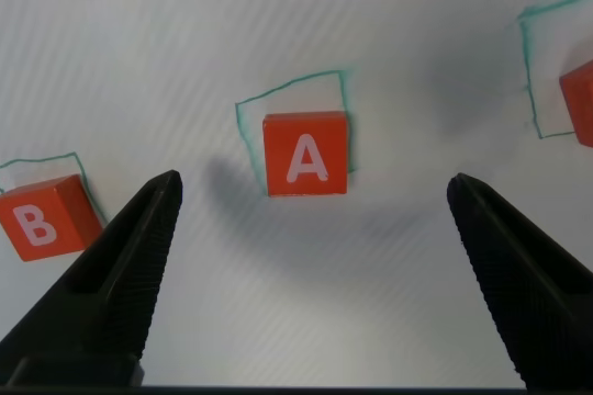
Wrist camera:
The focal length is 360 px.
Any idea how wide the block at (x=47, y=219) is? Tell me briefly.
It measures about 3.3 centimeters.
